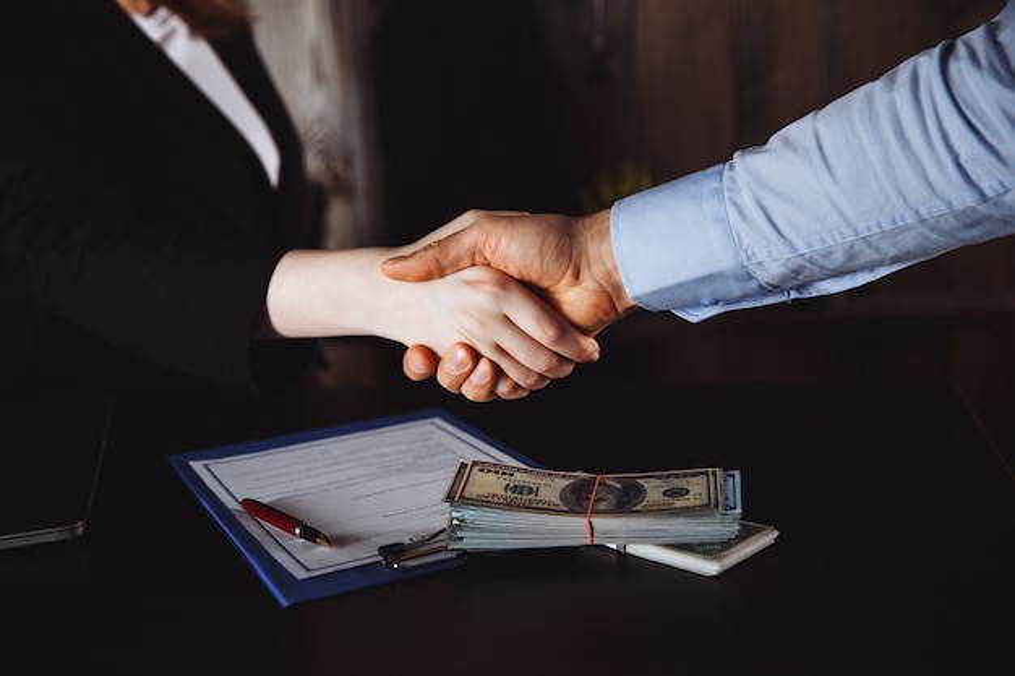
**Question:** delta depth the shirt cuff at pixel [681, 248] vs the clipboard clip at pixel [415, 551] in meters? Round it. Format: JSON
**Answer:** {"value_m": 0.19}

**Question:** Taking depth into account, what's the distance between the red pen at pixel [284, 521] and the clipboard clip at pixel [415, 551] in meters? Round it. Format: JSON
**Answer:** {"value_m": 0.09}

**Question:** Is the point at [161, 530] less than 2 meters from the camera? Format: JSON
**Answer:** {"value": true}

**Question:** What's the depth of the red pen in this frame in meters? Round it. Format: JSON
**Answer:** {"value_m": 0.97}

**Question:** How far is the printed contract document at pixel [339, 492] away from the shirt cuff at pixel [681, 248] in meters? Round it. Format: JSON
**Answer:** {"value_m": 0.28}

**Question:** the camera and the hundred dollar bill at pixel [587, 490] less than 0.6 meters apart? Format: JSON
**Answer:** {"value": false}

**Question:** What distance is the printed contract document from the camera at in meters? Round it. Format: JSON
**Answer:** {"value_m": 1.04}

